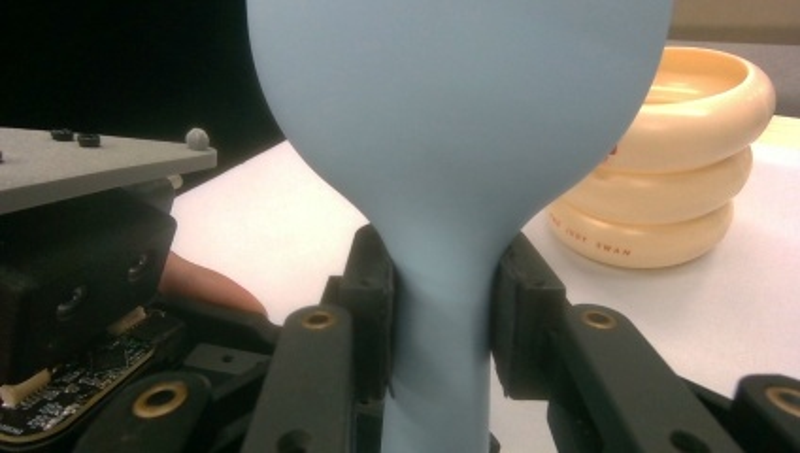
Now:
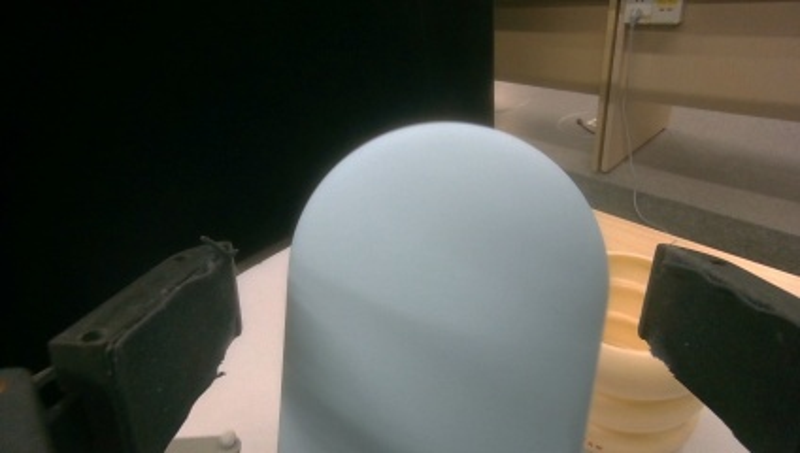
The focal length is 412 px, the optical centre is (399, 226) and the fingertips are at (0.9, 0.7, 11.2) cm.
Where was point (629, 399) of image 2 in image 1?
[660, 172]
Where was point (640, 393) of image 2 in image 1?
[679, 159]
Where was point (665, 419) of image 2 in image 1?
[704, 199]
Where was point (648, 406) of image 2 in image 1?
[686, 179]
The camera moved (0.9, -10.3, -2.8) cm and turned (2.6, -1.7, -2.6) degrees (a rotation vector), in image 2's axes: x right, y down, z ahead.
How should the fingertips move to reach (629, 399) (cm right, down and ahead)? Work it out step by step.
Same point in image 1: (660, 172)
Lens distortion: small
Corrected for the turn = (660, 172) rotated by (-2.6, 1.7, 2.6) degrees = (678, 202)
Parallax in y = 202 - 399 = -197 px
Pixels from centre = 202 - 226 = -24 px
Depth = (focal length * move down - pixels from centre * move ahead) / parallax = (412 * (-10.3) - (-24) * (-2.8)) / (-197) = (-4243.6 - 67.2) / (-197) = -4310.8 / (-197) = 21.9 cm
Right of the camera: about 12.4 cm
Down from the camera: about 9.3 cm
Offset = (right, down, depth) - fingertips = (12.4, 9.3, 21.9) - (0.9, 0.7, 11.2) = (11.5, 8.6, 10.7) cm
Is that point where the fingertips would close? no
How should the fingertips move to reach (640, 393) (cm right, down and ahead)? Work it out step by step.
Same point in image 1: (679, 159)
Lens distortion: small
Corrected for the turn = (679, 159) rotated by (-2.6, 1.7, 2.6) degrees = (698, 190)
Parallax in y = 190 - 393 = -203 px
Pixels from centre = 190 - 226 = -36 px
Depth = (focal length * move down - pixels from centre * move ahead) / parallax = (412 * (-10.3) - (-36) * (-2.8)) / (-203) = (-4243.6 - 100.8) / (-203) = -4344.4 / (-203) = 21.4 cm
Right of the camera: about 12.7 cm
Down from the camera: about 8.8 cm
Offset = (right, down, depth) - fingertips = (12.7, 8.8, 21.4) - (0.9, 0.7, 11.2) = (11.8, 8.1, 10.2) cm
Is that point where the fingertips would close? no
